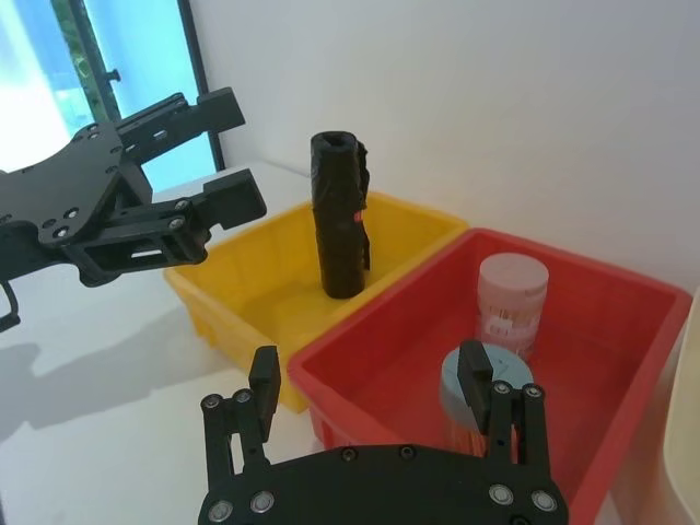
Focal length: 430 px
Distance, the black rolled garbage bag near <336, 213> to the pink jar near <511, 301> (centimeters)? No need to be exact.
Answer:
My estimate is 17 centimeters.
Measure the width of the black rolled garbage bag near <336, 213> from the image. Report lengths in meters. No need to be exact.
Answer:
I'd put it at 0.05 meters.
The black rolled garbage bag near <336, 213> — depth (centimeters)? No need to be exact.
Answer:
39 centimeters.
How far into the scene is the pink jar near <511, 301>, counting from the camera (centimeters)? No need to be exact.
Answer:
The pink jar near <511, 301> sits about 31 centimeters away.
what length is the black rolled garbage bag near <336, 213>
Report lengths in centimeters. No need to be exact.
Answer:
Somewhere around 17 centimeters.
